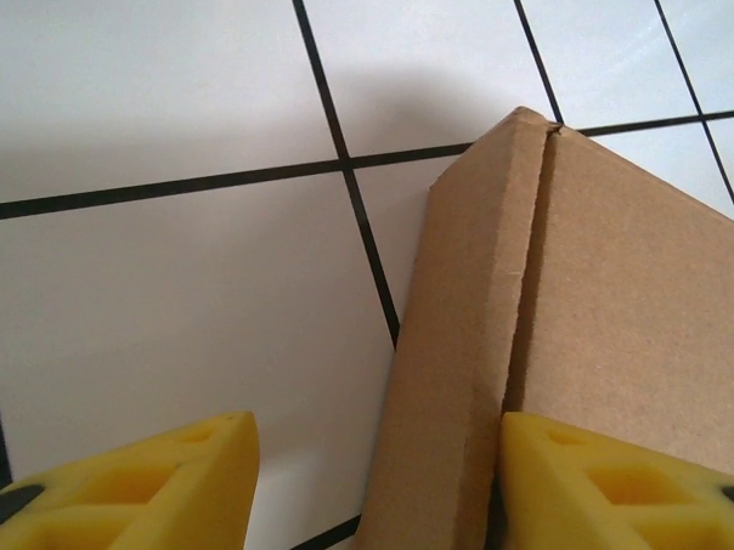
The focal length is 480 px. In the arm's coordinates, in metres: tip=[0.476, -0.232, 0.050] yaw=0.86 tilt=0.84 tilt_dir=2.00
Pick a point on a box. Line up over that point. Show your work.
Box: pixel (617, 283)
Spot straight below the gripper: (314, 426)
Error right in the image ≈ 0.057 m
Error up in the image ≈ 0.033 m
Image right, in the arm's axes = (cos(yaw), sin(yaw)) = (cos(0.86), sin(0.86)) = (0.652, 0.758)
Image up, in the arm's axes = (-sin(yaw), cos(yaw)) = (-0.758, 0.652)
Move = error right × image right + error up × image up = 0.057 × (0.652, 0.758) + 0.033 × (-0.758, 0.652) = (0.012, 0.065) m
Goal = tip + move = (0.476, -0.232) + (0.012, 0.065) = (0.488, -0.167) m
Distance to move = √(0.012² + 0.065²) = 0.066 m
Lined up already (within 0.02 m)? 0.066 ≥ 0.02, so no
